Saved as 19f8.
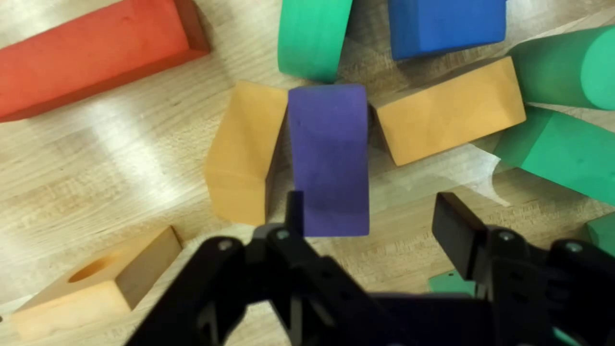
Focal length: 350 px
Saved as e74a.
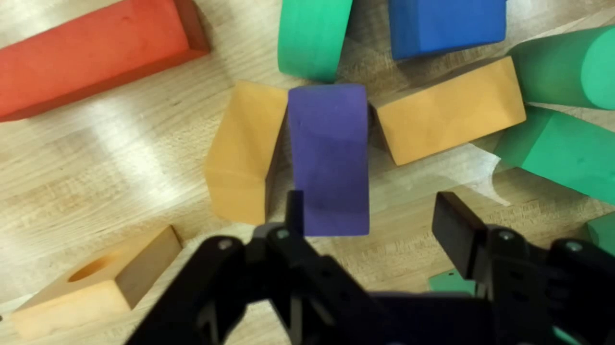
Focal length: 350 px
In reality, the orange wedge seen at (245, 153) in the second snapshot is 3.9 cm wide.
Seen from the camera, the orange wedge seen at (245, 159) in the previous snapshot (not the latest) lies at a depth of 21.5 cm.
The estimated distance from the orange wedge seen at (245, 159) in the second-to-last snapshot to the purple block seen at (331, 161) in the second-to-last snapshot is 5.9 cm.
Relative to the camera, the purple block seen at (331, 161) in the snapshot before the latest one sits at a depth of 18.5 cm.
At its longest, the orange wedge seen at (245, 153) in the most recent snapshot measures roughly 9.9 cm.
